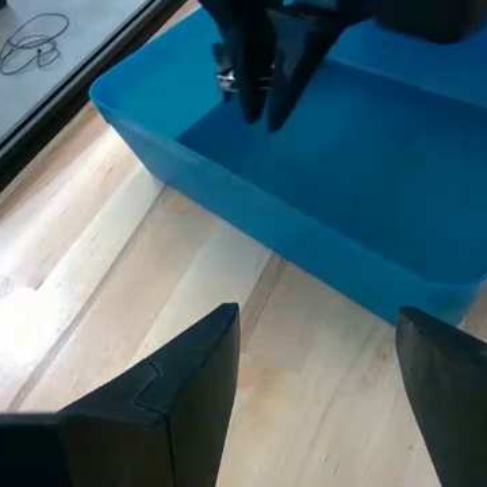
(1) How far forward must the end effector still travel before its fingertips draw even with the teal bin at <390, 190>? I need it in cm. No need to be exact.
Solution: 17 centimeters.
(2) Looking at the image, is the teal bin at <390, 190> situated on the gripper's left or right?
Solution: Right.
